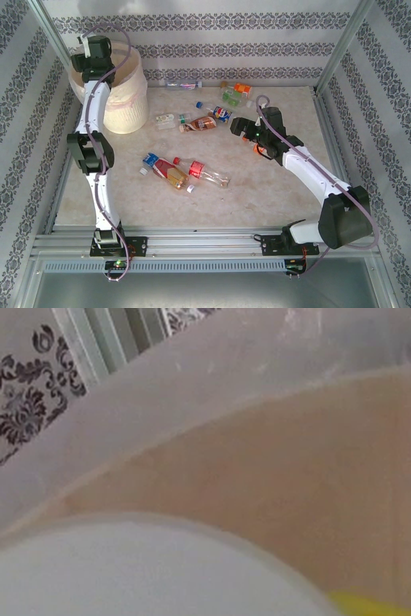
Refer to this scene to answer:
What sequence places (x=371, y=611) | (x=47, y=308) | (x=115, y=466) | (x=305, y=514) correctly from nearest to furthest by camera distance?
(x=371, y=611), (x=115, y=466), (x=305, y=514), (x=47, y=308)

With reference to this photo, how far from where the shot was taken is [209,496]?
6.00 inches

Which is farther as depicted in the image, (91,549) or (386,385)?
(386,385)

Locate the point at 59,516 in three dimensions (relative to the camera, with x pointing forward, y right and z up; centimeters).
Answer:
(13.8, -3.2, -1.2)

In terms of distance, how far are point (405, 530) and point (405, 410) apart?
40 millimetres

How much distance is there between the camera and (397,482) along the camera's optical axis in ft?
0.530

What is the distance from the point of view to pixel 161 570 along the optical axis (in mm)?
72

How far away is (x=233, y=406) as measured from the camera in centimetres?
14.4

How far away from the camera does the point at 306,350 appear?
150 mm

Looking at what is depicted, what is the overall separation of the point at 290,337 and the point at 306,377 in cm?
1.4

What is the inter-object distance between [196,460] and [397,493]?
52mm

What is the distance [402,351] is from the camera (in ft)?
0.475

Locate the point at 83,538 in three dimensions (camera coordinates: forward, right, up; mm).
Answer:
(74, -14, -9)

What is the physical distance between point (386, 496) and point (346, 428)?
25mm

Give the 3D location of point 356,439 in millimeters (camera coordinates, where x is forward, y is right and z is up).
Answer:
(152, 34, 6)

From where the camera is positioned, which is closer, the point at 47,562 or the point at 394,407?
the point at 47,562

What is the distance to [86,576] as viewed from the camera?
0.233 ft

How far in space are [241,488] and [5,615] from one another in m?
0.093

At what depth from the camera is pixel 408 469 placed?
158 mm

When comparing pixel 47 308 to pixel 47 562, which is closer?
pixel 47 562

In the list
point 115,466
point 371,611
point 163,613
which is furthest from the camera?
point 115,466

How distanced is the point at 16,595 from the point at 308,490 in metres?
0.102

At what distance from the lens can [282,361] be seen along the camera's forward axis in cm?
14.9
